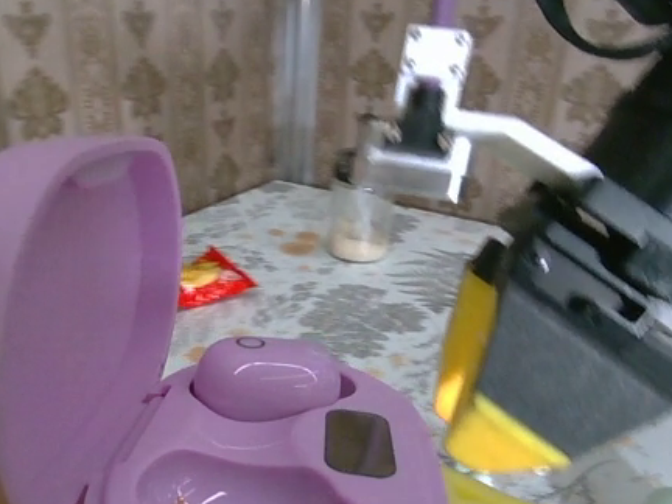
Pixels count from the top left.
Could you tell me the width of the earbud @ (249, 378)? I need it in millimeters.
12mm

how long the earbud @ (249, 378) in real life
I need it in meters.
0.021m

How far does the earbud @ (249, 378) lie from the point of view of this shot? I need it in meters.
0.084m

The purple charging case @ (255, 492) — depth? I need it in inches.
2.7in

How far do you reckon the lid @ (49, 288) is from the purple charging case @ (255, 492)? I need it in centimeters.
3.4cm

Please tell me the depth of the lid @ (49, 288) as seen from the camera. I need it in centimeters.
7.1cm

